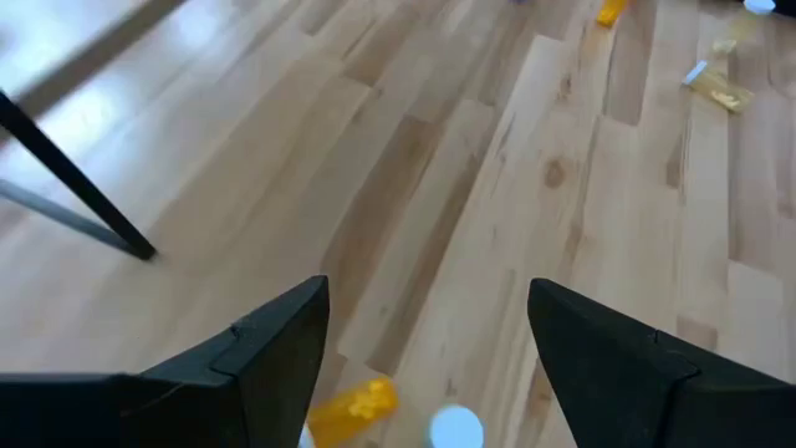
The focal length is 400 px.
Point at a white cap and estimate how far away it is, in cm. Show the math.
Location: (454, 429)
Opposite edges: (430, 426), (481, 426)
Span in pixels = 481 - 430 = 51 px
Physical span ≈ 2.7 cm
Distance from the camera = focal length * physical span / span in pixels = 400 * 2.7 / 51 = 21.2 cm
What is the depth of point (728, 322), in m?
0.311
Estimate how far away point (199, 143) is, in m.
0.362
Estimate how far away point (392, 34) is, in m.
0.457
